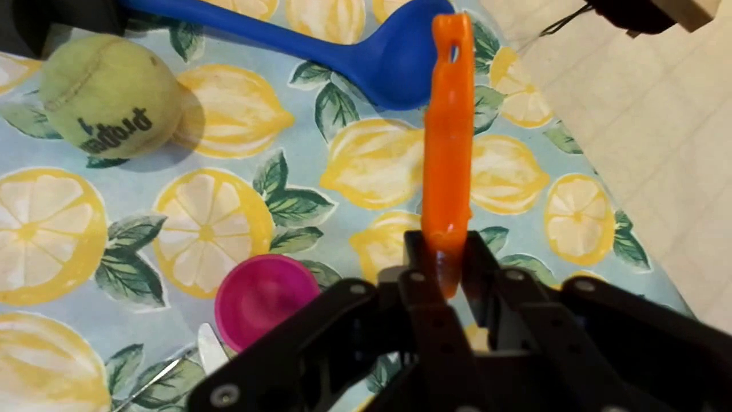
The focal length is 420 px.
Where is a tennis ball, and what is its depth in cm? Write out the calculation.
Position in the image: (111, 97)
Edges: (82, 148), (137, 44)
Size in the image = √((137 - 82)² + (148 - 44)²) = 118 px
Actual size ≈ 6.1 cm
Depth = focal length · actual size / size in the image = 420 · 6.1 / 118 = 21.7 cm
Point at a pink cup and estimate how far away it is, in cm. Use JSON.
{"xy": [268, 297], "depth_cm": 25.0}
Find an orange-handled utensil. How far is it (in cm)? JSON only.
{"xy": [448, 148], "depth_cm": 14.9}
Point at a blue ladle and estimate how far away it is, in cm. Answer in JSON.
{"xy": [395, 66], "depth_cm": 31.1}
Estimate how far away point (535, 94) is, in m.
0.366
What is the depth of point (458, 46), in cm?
14.5
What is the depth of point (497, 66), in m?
0.360
